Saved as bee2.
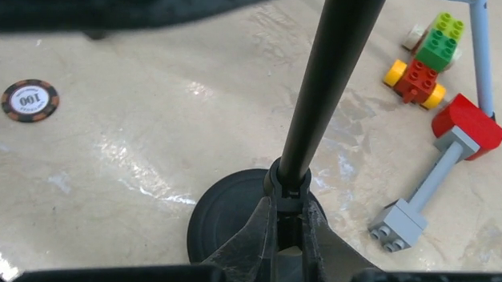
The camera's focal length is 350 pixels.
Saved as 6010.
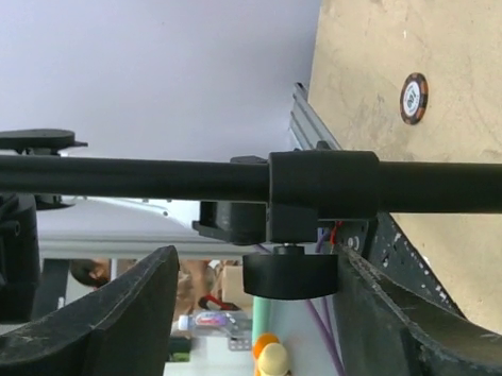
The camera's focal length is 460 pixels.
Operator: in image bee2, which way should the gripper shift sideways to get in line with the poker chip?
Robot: left
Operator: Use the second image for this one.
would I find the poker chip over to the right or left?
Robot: right
